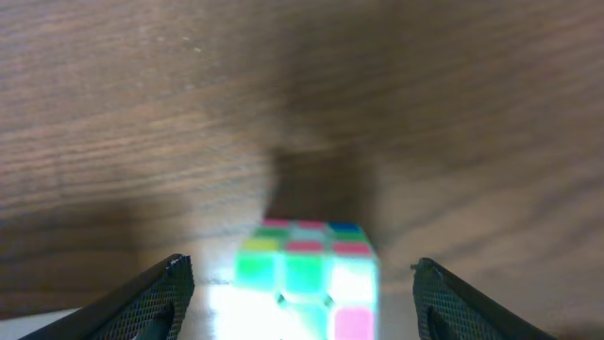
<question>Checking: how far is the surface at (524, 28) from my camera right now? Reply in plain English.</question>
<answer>About 16.6 cm.</answer>
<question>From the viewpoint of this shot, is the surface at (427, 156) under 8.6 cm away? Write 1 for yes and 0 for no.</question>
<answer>0</answer>
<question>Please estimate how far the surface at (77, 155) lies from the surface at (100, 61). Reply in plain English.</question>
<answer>About 5.7 cm apart.</answer>
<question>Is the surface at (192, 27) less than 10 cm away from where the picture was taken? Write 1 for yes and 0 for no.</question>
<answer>0</answer>
